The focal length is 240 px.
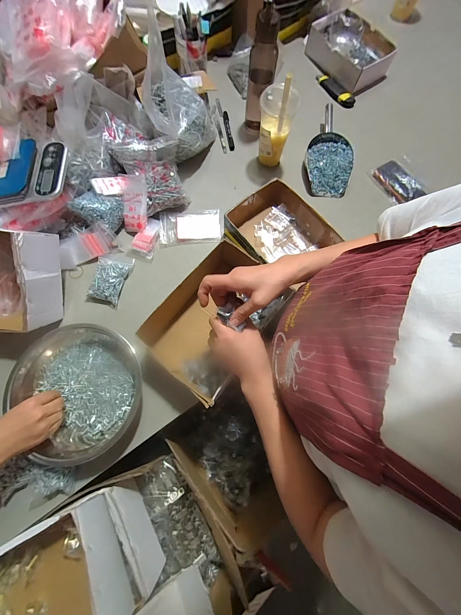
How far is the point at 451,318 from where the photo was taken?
0.619ft

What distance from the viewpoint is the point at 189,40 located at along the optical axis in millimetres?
628

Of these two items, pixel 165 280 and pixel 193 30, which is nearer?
pixel 165 280

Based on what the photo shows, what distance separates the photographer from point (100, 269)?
558 millimetres

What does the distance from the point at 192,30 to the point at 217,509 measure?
1.291 m

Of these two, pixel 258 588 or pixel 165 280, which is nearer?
pixel 165 280

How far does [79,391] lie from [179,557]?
0.423 m

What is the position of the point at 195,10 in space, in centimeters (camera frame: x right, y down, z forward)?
(-9.8, -83.8, 66.9)

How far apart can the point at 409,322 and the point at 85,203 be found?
25.56 inches

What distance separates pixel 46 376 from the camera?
1.624 ft

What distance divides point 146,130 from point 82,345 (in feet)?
1.856

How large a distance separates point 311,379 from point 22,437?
1.550 ft

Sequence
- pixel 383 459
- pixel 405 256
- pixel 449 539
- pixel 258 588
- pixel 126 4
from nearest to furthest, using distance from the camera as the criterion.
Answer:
pixel 449 539
pixel 383 459
pixel 405 256
pixel 126 4
pixel 258 588

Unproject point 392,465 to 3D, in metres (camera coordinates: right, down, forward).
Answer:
(0.115, 0.113, 0.168)

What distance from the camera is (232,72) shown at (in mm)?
744

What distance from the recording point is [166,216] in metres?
0.613

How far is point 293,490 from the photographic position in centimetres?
32.0

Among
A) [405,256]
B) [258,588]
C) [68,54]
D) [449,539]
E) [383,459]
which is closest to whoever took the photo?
[449,539]

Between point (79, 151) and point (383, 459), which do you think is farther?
point (79, 151)

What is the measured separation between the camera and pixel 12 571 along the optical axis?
43.3 centimetres

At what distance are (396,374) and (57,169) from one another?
679 mm

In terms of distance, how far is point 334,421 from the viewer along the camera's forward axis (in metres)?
0.217

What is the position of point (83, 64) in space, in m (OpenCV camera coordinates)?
(-0.322, -0.533, 0.520)
